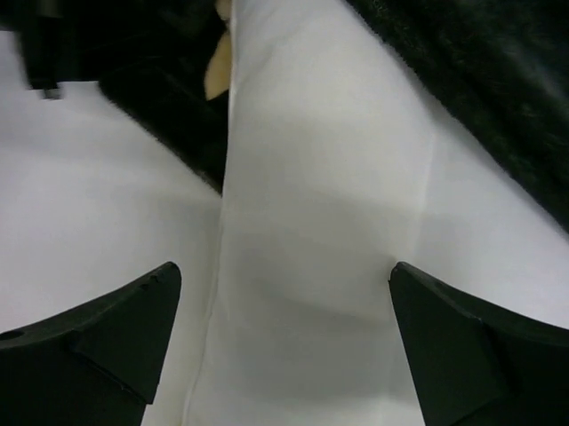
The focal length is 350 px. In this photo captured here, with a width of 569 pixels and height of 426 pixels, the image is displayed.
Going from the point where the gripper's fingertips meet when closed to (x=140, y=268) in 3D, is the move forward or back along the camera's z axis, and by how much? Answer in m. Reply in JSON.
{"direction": "forward", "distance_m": 0.103}

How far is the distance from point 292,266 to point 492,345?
0.096 meters

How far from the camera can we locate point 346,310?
6.30 inches

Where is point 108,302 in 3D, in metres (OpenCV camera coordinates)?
(-0.051, 0.025, 0.098)

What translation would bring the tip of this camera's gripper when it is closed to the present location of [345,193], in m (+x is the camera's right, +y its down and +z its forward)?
(0.027, -0.033, 0.007)

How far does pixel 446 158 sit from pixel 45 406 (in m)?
0.161

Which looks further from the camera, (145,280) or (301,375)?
(301,375)

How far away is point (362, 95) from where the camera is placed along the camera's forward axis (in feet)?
0.507

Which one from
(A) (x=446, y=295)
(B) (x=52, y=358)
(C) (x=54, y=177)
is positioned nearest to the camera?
(B) (x=52, y=358)

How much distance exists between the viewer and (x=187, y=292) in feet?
0.803

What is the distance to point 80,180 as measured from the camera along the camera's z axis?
257 mm

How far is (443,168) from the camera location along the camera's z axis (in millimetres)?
157

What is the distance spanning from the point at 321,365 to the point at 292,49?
149 millimetres

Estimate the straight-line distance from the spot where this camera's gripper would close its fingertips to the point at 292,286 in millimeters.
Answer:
17

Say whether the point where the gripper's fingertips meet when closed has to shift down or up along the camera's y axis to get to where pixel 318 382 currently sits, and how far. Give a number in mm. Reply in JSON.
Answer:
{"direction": "down", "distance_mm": 57}

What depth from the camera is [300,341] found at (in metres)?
0.166

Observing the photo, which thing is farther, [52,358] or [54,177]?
[54,177]

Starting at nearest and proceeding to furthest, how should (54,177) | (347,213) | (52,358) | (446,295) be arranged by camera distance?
(52,358) < (446,295) < (347,213) < (54,177)

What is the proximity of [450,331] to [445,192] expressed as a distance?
81mm

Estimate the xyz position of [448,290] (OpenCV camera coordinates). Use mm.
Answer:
(49, 23, 107)

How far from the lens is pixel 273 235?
0.162m

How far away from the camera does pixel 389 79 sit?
6.10 inches

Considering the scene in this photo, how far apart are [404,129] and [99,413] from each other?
0.150 m

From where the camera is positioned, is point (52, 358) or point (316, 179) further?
point (316, 179)

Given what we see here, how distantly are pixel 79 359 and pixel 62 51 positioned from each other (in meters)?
0.164

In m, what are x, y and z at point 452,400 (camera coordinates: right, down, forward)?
(0.044, 0.050, 0.094)

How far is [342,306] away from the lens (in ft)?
0.524
